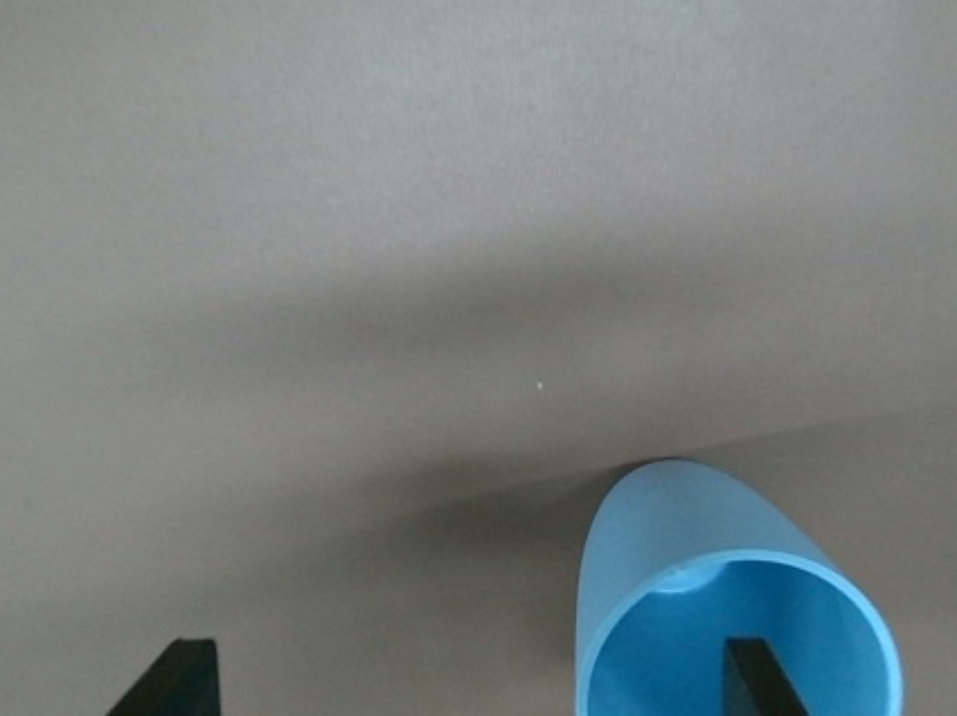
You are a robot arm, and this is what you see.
Query: how far to the blue cup at [667, 624] from the fingertips
Result: 14.5 centimetres
